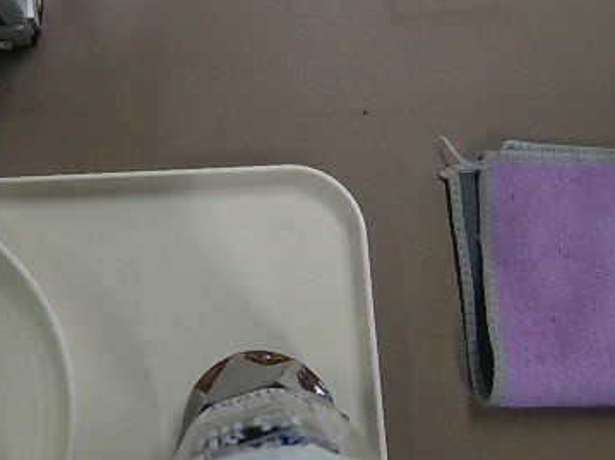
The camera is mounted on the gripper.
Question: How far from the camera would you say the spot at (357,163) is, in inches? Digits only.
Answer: 15.2

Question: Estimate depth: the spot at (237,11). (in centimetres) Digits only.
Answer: 39.1

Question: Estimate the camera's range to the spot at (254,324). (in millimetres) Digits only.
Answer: 366

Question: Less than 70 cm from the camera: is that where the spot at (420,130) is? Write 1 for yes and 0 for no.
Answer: 1

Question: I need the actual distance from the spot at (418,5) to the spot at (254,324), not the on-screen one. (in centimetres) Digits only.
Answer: 18.0

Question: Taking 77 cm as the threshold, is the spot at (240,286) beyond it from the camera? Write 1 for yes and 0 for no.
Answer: 0

